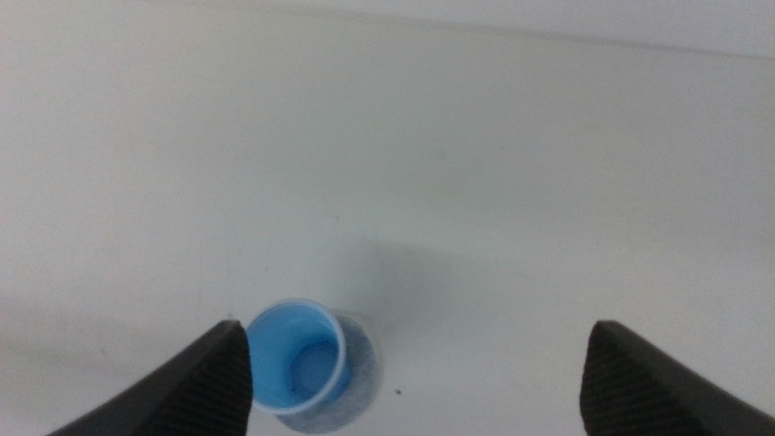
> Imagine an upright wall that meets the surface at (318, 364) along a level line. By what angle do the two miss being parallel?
82°.
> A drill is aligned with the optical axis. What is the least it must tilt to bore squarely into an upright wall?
63°.
